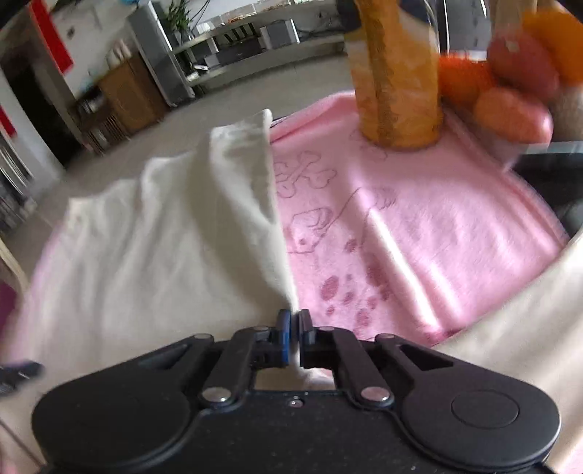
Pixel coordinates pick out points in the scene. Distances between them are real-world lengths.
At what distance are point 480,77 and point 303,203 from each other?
21.4 centimetres

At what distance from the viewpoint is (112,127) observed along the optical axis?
1630 millimetres

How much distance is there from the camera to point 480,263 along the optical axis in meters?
0.15

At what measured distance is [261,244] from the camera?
0.19m

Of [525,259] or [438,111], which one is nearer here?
[525,259]

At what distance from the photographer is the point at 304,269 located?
17.9 cm

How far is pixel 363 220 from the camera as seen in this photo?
188mm

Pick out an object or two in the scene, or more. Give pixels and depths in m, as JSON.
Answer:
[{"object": "cream cloth", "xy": [164, 248], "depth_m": 0.224}, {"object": "pink towel", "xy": [418, 237], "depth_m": 0.169}, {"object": "tall orange jar", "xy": [397, 72], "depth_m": 0.169}]

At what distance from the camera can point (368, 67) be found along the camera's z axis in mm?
173

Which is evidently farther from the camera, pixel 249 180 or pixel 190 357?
pixel 249 180

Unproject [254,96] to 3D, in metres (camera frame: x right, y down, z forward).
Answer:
(-0.260, -0.938, 1.421)

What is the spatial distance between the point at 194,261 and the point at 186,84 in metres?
2.01

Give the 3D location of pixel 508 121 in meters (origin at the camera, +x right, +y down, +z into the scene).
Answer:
(0.167, -0.104, 0.146)

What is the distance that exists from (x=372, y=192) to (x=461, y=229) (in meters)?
0.07

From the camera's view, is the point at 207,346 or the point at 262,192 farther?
the point at 262,192

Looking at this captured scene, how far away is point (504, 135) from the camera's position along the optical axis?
0.15 metres

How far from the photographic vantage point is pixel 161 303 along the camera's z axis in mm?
188

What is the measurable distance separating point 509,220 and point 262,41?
6.598 ft
